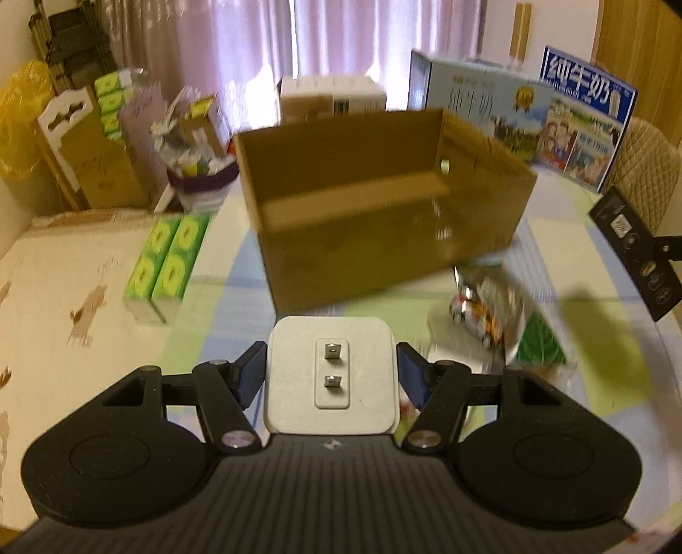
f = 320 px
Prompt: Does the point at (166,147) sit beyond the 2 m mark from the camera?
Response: no

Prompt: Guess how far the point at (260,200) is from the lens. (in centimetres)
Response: 45.2

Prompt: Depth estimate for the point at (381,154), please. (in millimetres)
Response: 469

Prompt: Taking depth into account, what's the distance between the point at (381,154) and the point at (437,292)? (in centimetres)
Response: 23.8

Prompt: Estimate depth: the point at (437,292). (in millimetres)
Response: 358

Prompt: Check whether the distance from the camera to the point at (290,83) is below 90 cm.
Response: yes

